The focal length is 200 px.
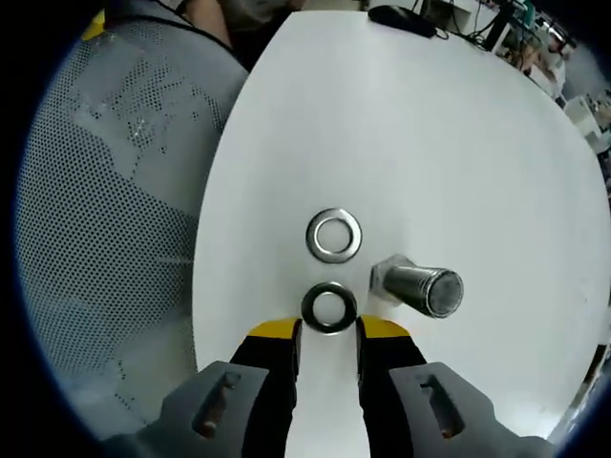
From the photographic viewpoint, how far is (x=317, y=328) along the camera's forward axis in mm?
124

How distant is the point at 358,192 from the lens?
0.454 feet

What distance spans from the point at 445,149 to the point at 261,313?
198mm

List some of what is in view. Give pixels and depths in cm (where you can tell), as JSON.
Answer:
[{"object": "darker washer", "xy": [328, 306], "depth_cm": 12.7}, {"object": "threaded stud", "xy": [420, 287], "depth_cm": 6.6}, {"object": "silver washer", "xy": [332, 236], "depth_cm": 13.4}, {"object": "grey mesh chair", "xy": [115, 219]}, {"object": "white table", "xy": [459, 143], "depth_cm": 14.0}]

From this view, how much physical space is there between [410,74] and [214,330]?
0.310 meters

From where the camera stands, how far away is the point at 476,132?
0.141 metres

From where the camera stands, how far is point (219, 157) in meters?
0.153

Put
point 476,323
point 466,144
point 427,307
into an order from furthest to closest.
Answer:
point 466,144
point 476,323
point 427,307

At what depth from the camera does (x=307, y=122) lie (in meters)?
0.151

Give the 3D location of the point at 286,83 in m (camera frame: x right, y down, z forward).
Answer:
(-0.031, -0.147, 0.163)

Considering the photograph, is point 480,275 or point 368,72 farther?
point 368,72

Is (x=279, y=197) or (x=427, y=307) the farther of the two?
(x=279, y=197)

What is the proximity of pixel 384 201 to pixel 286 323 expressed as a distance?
10.1 centimetres

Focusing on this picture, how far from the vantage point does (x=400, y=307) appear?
0.123 m

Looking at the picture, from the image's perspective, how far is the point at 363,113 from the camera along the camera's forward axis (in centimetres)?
14.9

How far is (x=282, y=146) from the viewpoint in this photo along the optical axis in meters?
0.149

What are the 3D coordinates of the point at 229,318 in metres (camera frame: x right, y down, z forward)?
(-0.066, 0.066, 0.131)

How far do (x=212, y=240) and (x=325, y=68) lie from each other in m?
0.201
